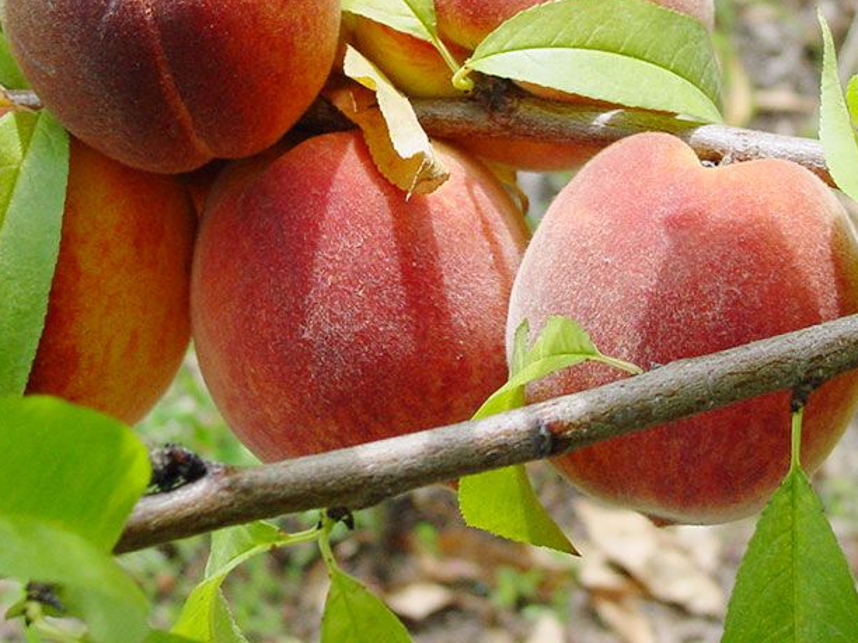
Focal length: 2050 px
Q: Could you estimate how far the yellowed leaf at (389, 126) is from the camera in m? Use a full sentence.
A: Along the camera's viewing axis, the yellowed leaf at (389, 126) is 0.366 m out.
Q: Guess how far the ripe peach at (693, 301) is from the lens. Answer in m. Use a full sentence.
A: Seen from the camera, the ripe peach at (693, 301) lies at a depth of 0.342 m.
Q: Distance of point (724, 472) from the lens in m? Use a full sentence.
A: Point (724, 472) has a depth from the camera of 0.345 m.
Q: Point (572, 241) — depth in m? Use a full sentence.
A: Seen from the camera, point (572, 241) lies at a depth of 0.353 m.
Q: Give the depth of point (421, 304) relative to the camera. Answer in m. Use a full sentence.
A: The distance between the lens and point (421, 304) is 0.362 m.
